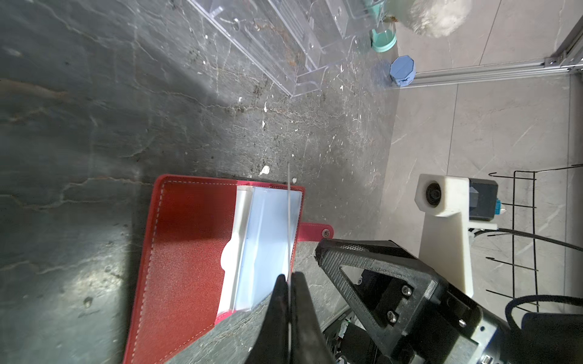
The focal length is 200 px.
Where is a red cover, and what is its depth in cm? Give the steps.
Location: (189, 228)
Edges: (193, 341), (221, 179)
Size in the image = sqrt((221 - 193)^2 + (341 - 179)^2) = 164 px
Actual size ≈ 10.7 cm
Distance from the camera = focal length * actual size / size in the image = 200 * 10.7 / 164 = 13.0 cm
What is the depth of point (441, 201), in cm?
16.1
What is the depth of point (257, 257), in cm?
18.0
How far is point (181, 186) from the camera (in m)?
0.117
